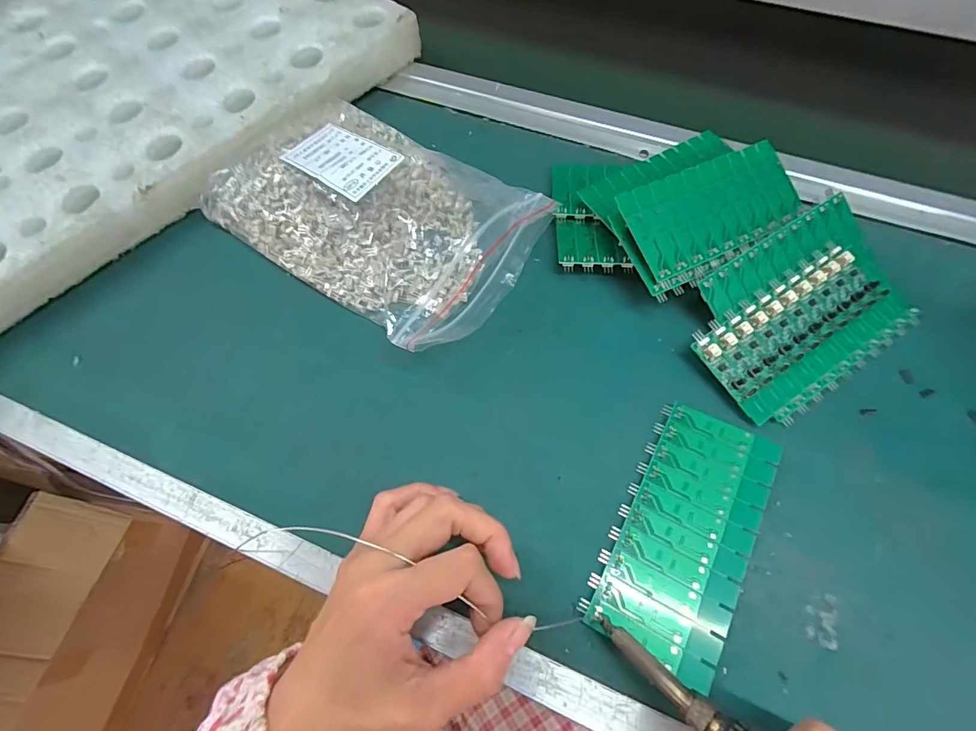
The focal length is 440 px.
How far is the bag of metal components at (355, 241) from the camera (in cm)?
32.7
